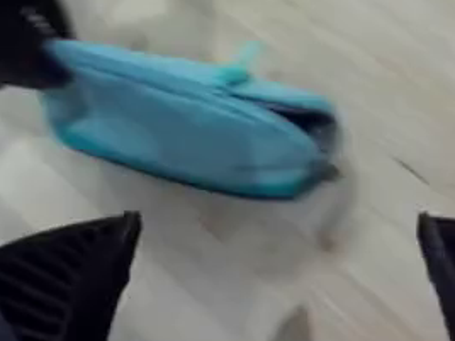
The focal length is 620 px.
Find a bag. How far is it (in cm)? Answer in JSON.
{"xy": [207, 126], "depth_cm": 42.5}
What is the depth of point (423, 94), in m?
0.488
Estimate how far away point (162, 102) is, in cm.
42.5
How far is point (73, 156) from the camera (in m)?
0.516
